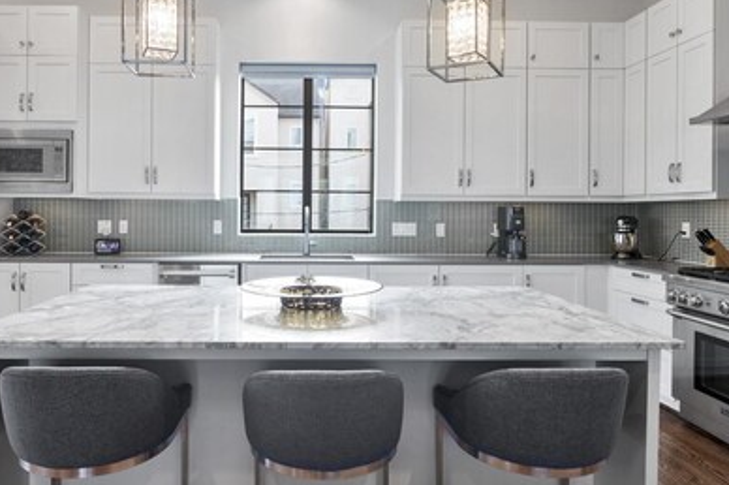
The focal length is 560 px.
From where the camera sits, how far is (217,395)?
1930 mm

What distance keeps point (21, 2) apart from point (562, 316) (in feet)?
15.1

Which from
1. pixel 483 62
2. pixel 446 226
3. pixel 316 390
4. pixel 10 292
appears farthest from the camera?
pixel 446 226

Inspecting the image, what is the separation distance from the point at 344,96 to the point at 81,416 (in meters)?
3.73

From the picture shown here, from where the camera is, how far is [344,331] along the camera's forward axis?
172 centimetres

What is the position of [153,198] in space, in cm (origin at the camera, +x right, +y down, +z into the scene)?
(-163, -34, 414)

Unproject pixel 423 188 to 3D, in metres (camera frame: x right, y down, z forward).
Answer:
(0.43, -0.41, 4.30)

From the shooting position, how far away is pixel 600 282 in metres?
4.23

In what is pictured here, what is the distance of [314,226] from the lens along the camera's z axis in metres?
4.71

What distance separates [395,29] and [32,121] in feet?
9.48

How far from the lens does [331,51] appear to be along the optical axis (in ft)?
14.6

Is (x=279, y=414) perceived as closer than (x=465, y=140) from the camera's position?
Yes

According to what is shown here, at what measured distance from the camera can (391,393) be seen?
1538mm

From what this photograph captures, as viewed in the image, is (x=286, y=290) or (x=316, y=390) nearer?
(x=316, y=390)

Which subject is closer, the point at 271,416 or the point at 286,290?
the point at 271,416

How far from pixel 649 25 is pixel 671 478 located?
9.57 feet

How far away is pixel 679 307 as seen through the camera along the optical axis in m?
3.49

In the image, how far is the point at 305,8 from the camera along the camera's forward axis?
4395 mm

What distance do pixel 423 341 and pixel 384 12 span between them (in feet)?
11.7

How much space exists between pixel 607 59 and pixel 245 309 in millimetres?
3597

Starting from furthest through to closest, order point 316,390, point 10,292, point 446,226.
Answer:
1. point 446,226
2. point 10,292
3. point 316,390

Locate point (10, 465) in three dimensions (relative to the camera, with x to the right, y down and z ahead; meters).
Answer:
(-1.16, 0.73, 1.76)

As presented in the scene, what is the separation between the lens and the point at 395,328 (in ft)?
5.86
